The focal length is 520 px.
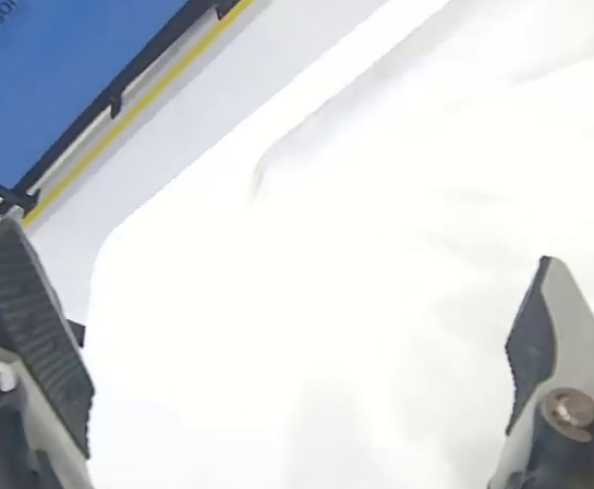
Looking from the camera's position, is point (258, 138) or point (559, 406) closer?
point (559, 406)

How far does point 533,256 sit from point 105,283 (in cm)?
31.6

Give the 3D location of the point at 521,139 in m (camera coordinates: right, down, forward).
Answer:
(0.095, -0.044, 0.222)

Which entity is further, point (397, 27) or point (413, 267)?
point (397, 27)

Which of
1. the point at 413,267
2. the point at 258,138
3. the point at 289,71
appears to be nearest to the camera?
the point at 413,267

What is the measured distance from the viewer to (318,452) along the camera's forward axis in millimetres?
222

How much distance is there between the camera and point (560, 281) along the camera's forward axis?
112 mm

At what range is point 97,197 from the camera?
2141mm

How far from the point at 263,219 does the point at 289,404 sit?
113mm

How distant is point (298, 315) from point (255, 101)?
5.017 ft

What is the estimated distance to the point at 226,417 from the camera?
0.264 metres

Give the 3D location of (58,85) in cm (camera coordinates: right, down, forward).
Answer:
(-105.8, -70.8, 224.3)

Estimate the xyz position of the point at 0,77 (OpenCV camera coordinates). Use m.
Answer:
(-1.271, -0.717, 2.146)

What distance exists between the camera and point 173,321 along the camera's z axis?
12.81 inches

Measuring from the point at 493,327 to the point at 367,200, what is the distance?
92 millimetres

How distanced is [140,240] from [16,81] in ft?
7.245

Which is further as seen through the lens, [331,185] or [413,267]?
[331,185]

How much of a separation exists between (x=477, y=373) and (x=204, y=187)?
0.234 meters

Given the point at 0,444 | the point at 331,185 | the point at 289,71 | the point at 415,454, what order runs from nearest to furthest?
the point at 0,444, the point at 415,454, the point at 331,185, the point at 289,71

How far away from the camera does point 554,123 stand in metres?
0.214

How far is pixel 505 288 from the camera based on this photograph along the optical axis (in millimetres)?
200

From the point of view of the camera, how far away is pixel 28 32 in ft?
6.713

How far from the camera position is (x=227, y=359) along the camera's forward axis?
0.280m
